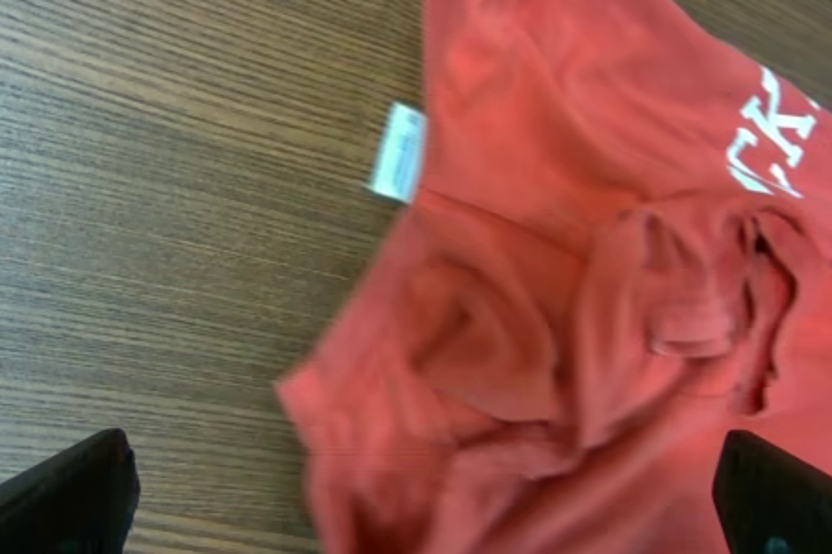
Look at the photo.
> where's the small white tag from the tool tip, lateral vertical and depth
Give it in m.
0.011 to the left / 0.007 up / 0.137 forward
> How far sideways must you move the gripper to be aligned with the red T-shirt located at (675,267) (m)?
0.099 to the right
> How much approach distance remains between the fingertips and the red T-shirt (m)? Leave out the unit.
0.144
